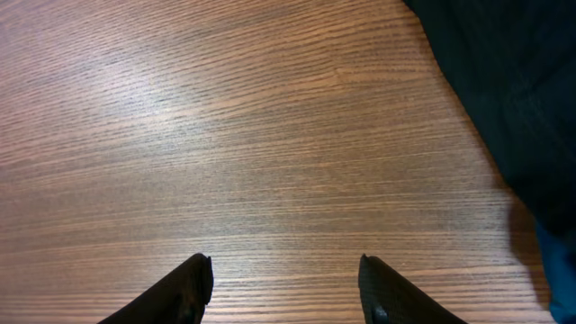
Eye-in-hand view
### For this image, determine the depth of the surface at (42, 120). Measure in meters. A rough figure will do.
0.22

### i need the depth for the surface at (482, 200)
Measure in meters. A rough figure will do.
0.17

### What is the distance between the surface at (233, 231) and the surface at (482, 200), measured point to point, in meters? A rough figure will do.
0.16

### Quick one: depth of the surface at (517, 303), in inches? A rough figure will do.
7

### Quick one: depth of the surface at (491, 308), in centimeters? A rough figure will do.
18

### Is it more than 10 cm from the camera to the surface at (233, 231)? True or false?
true

